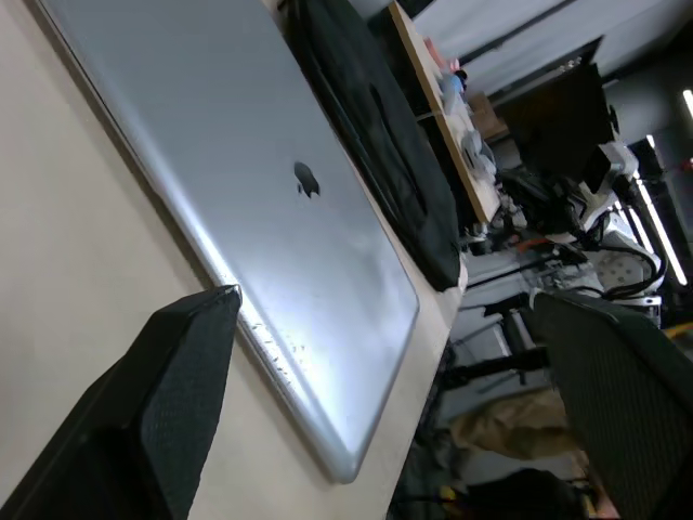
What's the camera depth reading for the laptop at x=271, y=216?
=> 25.0 centimetres
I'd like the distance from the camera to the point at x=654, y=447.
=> 6.2 centimetres
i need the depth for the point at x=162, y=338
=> 7.0 centimetres
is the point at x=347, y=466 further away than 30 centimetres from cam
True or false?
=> false
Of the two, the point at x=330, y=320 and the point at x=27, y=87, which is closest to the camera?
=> the point at x=27, y=87
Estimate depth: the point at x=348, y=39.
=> 48.9 centimetres
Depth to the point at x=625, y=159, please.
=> 45.5 centimetres
